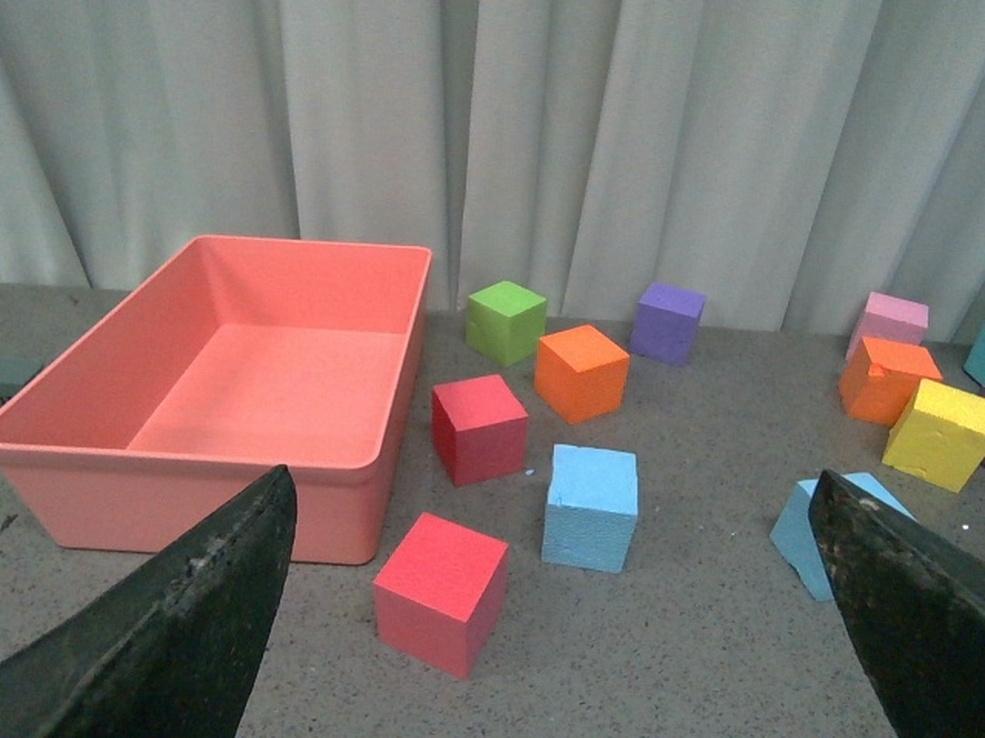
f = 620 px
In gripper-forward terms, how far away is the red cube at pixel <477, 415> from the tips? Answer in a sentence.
Looking down the gripper's axis, the fingertips are behind the red cube at pixel <477, 415> by 31.9 centimeters.

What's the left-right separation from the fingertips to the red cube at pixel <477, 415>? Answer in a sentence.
In the left-right direction, the red cube at pixel <477, 415> is displaced from the claw by 1.9 centimeters to the left.

